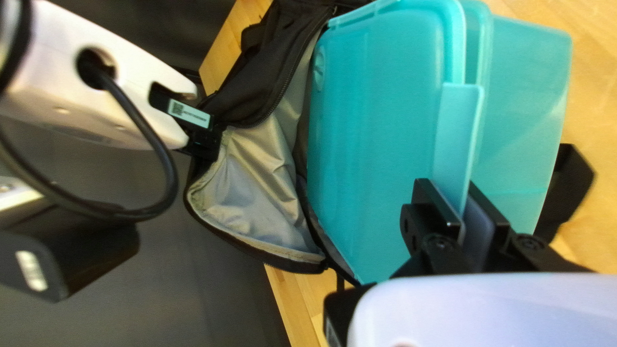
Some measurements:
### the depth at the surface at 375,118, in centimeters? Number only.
19

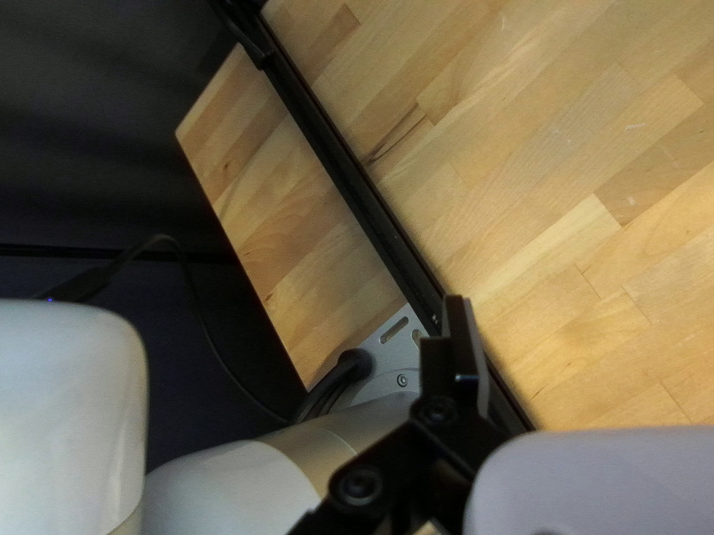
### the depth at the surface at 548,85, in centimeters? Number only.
33

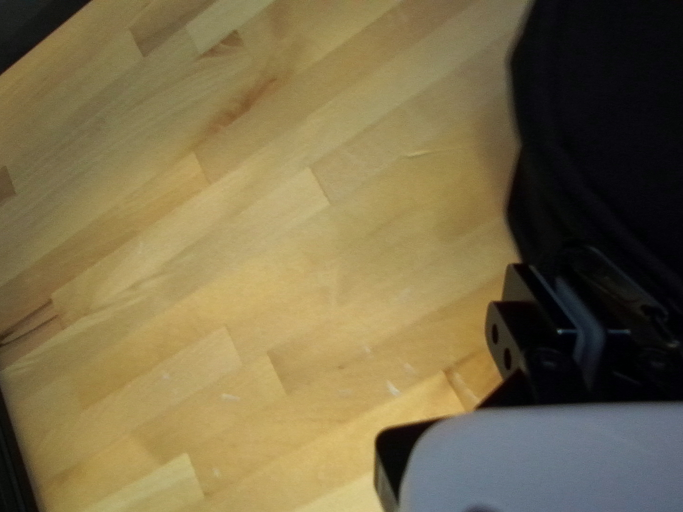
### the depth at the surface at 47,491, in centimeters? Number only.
33

